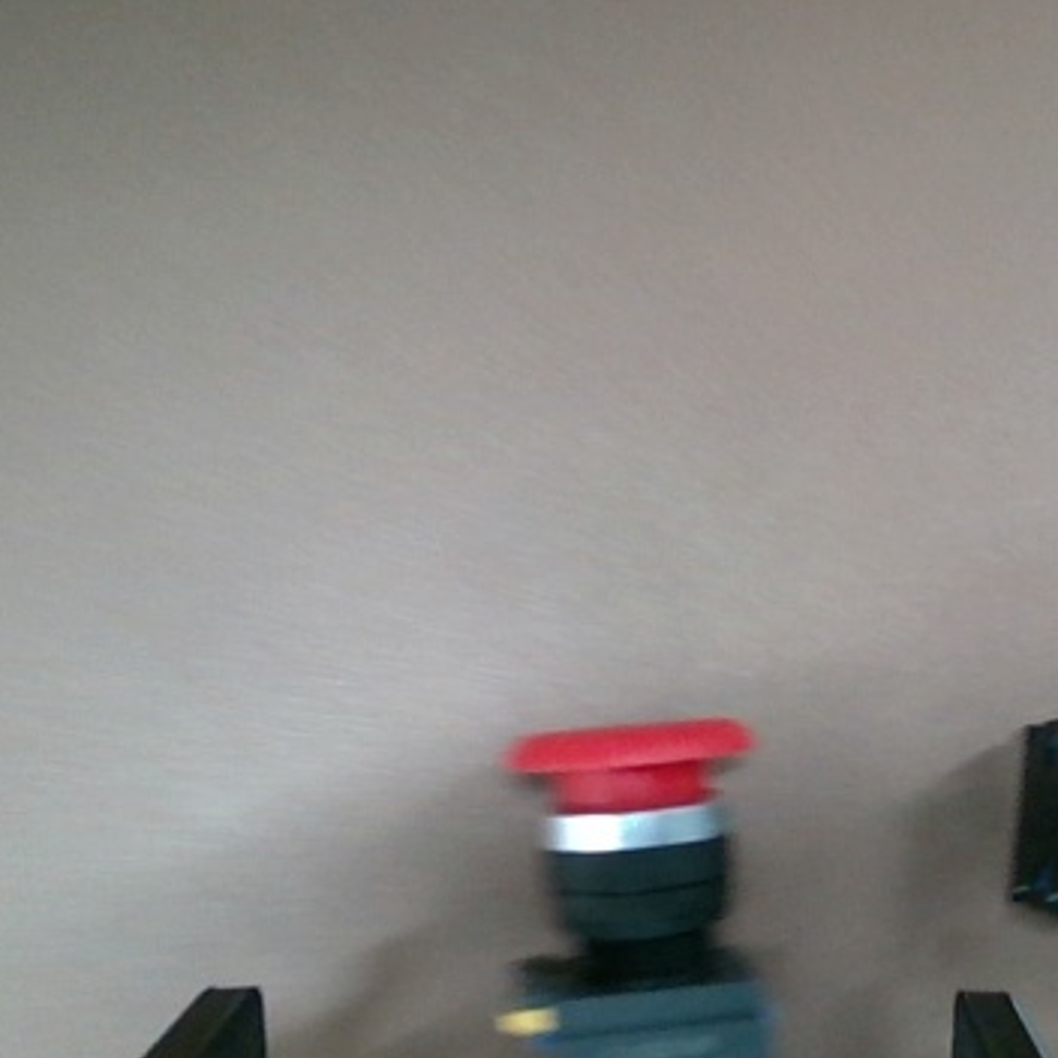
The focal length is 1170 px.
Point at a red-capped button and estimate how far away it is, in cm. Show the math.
Position in the image: (620, 767)
Edges: (629, 725), (635, 809)
Span in the image = √((635 − 629)² + (809 − 725)²) = 84 px
Real span ≈ 1.3 cm
Depth = focal length × real span ÷ span in the image = 1170 × 1.3 ÷ 84 = 18.1 cm
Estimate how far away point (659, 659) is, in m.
0.212
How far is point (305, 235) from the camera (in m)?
0.216
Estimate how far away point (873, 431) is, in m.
0.225
